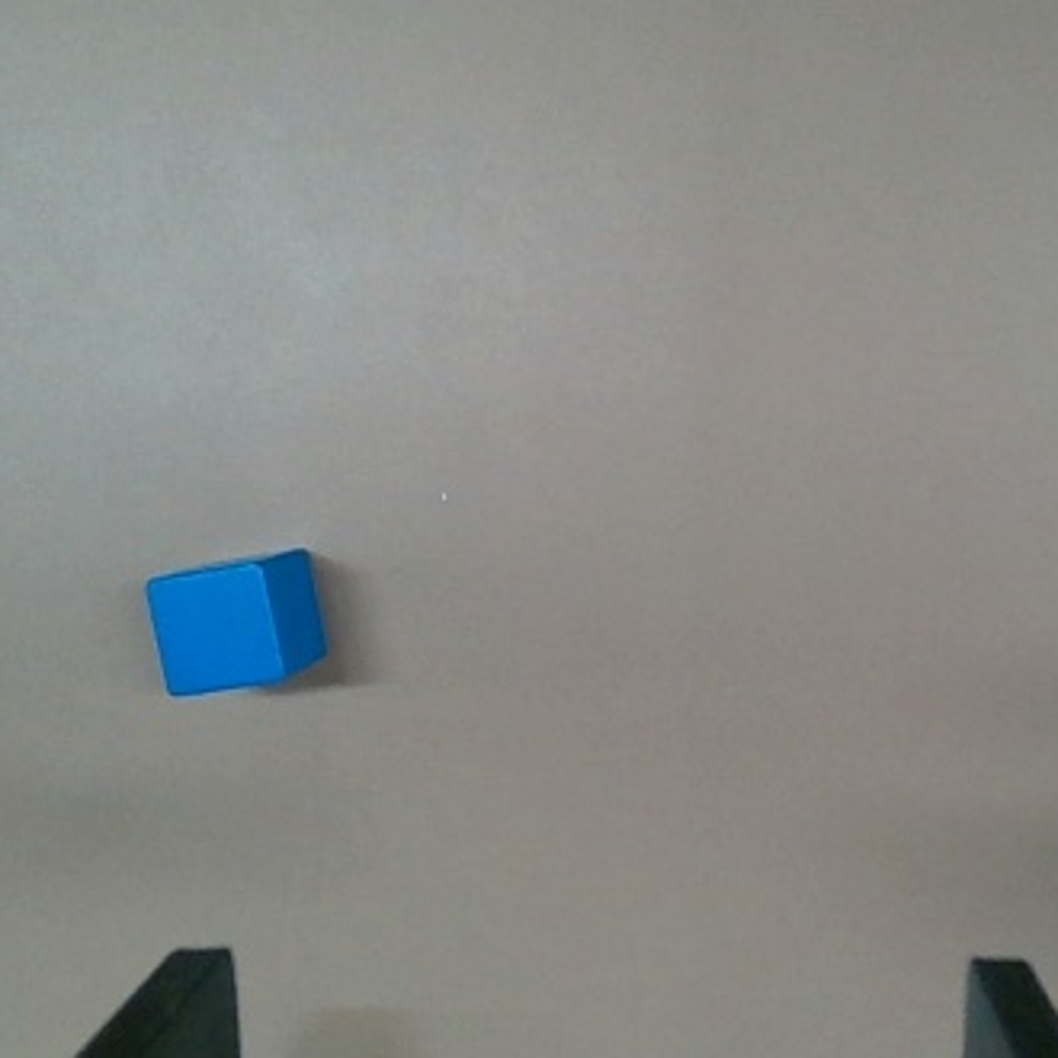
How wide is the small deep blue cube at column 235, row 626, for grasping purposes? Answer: 64 mm
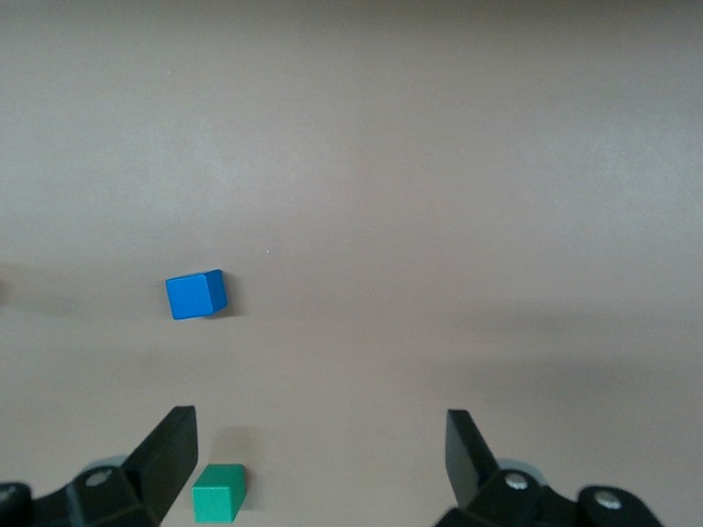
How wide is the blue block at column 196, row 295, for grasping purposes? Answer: 65 mm
